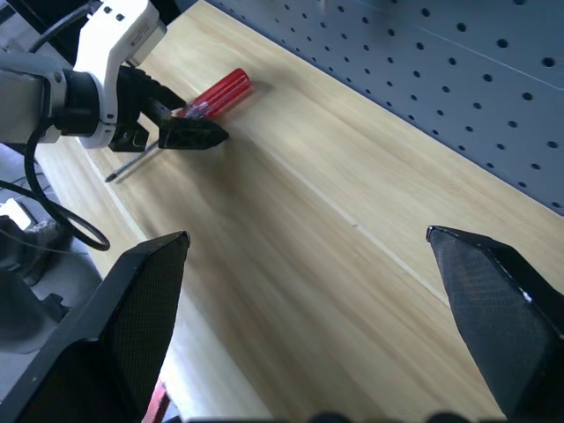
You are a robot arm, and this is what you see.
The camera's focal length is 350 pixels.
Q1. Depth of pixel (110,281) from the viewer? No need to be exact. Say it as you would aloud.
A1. Seventy-two millimetres

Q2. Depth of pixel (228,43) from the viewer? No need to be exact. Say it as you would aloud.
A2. Four hundred twenty-nine millimetres

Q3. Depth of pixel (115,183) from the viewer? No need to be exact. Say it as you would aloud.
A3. Three hundred sixty-eight millimetres

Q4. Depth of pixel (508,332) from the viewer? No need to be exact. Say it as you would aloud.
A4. Sixty-nine millimetres

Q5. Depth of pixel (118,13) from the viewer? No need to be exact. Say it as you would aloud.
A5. Two hundred fifty-five millimetres

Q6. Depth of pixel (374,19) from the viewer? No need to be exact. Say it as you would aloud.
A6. Two hundred forty-nine millimetres

